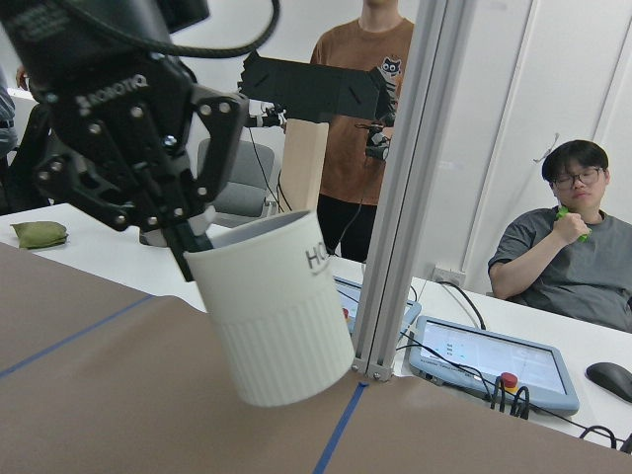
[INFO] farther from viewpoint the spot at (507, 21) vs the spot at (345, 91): The spot at (507, 21).
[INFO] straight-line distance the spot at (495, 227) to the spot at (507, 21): 100.5 centimeters.
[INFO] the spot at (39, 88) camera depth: 23.0 centimeters.
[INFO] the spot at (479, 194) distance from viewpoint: 239.1 centimeters.
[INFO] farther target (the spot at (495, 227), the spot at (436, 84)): The spot at (495, 227).
